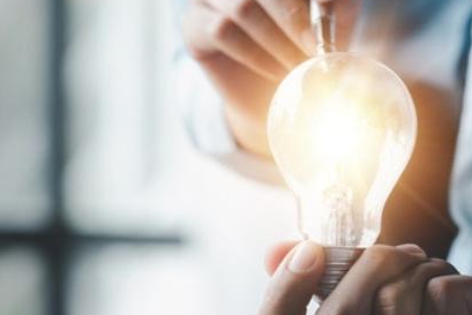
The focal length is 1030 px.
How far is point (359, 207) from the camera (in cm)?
44.7
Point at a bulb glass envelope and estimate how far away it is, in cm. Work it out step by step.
Location: (342, 144)
Edges: (339, 246), (344, 53)
Size in the image = sqrt((344 - 339)^2 + (246 - 53)^2) = 193 px
True size ≈ 8.1 cm
Distance from the camera = focal length * true size / size in the image = 1030 * 8.1 / 193 = 43.2 cm
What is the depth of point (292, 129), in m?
0.429
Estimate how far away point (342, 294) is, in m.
0.349
